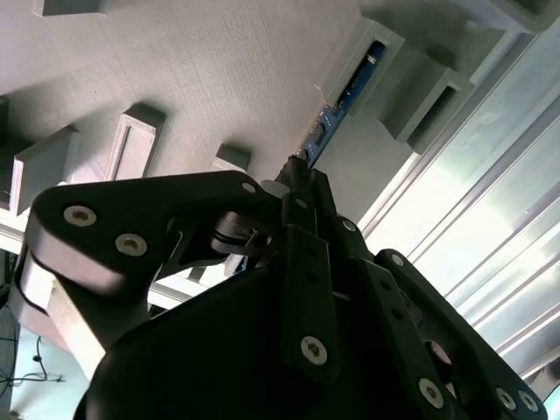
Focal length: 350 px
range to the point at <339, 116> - 0.146 m.
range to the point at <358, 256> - 0.110 m.
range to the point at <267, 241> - 0.109 m.
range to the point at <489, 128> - 0.177 m.
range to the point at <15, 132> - 0.180 m.
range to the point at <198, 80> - 0.162 m.
